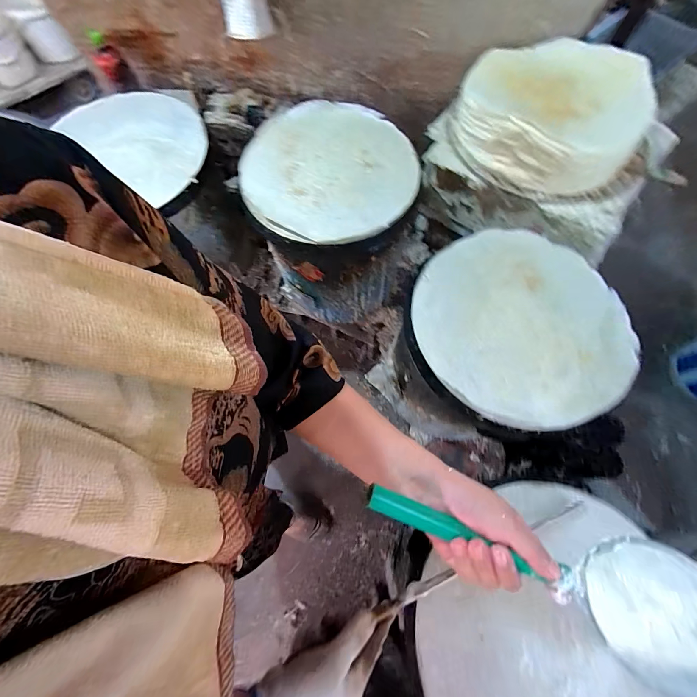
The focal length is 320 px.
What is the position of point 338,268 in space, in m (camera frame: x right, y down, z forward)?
(-0.024, -0.189, 0.760)

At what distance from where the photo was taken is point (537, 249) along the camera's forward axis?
62.2cm

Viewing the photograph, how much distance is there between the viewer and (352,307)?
37.94 inches

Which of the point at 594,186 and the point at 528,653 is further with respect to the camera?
the point at 594,186

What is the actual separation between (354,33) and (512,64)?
0.433 meters

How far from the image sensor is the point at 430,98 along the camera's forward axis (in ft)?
3.303

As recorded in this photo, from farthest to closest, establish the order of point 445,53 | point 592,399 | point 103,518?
point 445,53
point 592,399
point 103,518

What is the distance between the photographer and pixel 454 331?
0.596 meters

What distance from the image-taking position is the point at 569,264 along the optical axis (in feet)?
1.998

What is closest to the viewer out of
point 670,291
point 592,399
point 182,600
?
point 182,600

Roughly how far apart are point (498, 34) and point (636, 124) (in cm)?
41.7

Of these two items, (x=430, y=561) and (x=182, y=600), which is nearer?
(x=182, y=600)

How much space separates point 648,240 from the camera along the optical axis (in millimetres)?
1526

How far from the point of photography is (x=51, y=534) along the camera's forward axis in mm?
122

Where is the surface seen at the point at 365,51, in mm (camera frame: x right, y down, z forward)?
(48, -834, 909)

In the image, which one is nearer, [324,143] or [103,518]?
[103,518]

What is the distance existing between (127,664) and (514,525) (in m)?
0.283

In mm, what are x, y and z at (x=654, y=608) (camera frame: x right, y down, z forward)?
(264, 224, 279)

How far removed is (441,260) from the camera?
62.5 cm

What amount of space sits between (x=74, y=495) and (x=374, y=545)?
1378mm

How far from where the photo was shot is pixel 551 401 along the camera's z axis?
532 mm

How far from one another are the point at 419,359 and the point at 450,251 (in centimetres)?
22.6

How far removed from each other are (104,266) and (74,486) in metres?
0.101
